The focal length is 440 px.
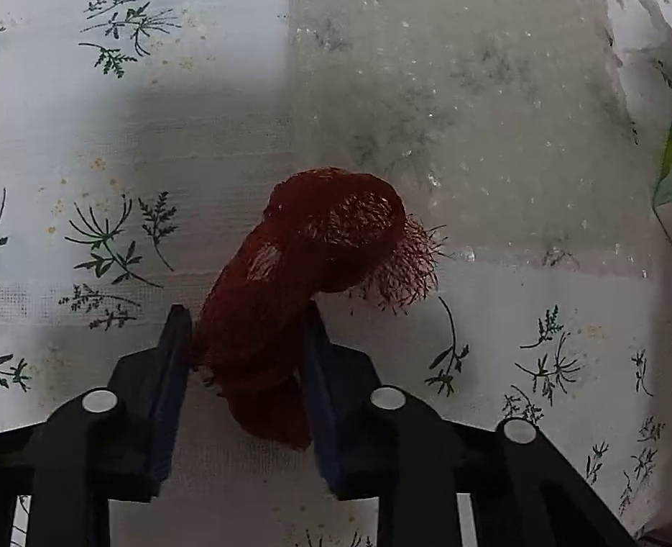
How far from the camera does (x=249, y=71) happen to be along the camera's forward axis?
0.460 ft

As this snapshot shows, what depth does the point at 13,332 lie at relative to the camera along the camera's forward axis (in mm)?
111

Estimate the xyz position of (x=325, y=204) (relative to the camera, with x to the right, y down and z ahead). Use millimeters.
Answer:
(-2, -17, 110)

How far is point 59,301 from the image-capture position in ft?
0.38

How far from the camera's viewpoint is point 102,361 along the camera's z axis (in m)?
0.12

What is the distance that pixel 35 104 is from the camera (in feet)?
0.39

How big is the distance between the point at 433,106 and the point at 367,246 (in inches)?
2.94

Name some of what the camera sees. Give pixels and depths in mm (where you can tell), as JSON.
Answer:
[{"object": "red mesh net", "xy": [303, 273]}, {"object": "bubble wrap", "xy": [447, 44], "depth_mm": 162}]

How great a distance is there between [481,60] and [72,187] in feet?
0.55

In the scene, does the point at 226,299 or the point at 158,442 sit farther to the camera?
the point at 226,299

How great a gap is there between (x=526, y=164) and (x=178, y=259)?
5.33 inches

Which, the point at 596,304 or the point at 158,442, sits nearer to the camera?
the point at 158,442

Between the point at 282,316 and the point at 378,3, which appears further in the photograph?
the point at 378,3

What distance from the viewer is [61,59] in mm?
124

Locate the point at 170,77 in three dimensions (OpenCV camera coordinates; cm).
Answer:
(-5.5, -6.7, 13.3)

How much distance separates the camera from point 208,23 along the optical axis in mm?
139

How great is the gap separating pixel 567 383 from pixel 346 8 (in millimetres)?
172

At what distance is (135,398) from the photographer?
0.08 metres
